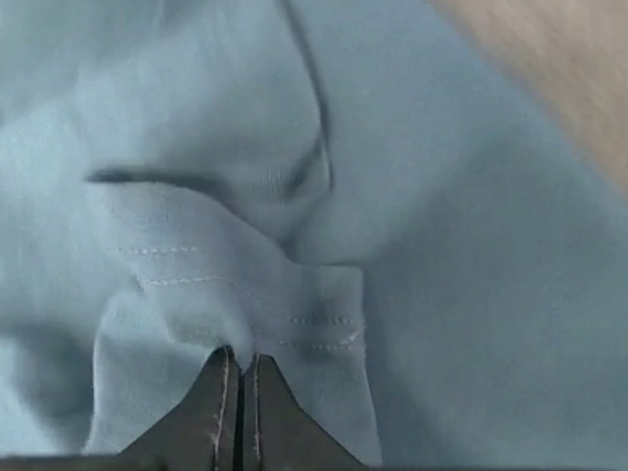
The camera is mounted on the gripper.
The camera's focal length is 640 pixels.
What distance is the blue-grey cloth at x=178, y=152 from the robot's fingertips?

2.5 in

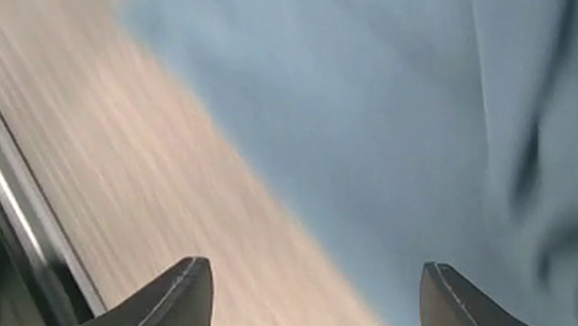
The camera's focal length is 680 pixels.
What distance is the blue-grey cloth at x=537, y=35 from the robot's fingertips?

4.9 in

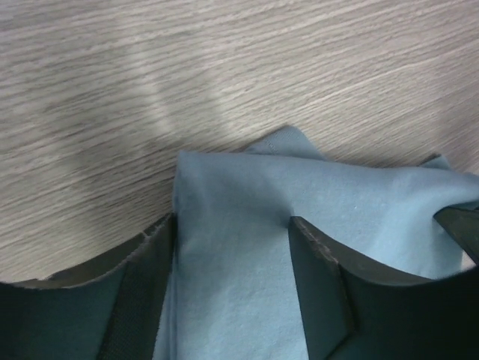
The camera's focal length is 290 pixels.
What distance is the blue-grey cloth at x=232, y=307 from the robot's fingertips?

2.1 in

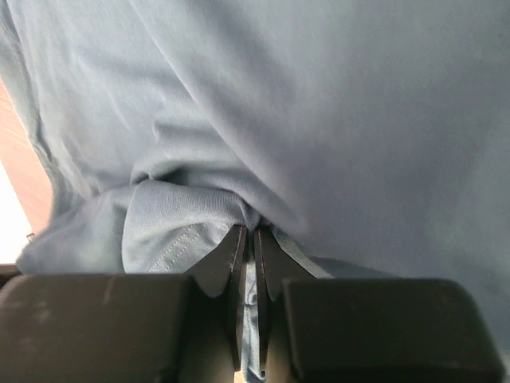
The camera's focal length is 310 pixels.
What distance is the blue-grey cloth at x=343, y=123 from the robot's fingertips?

2.7 in

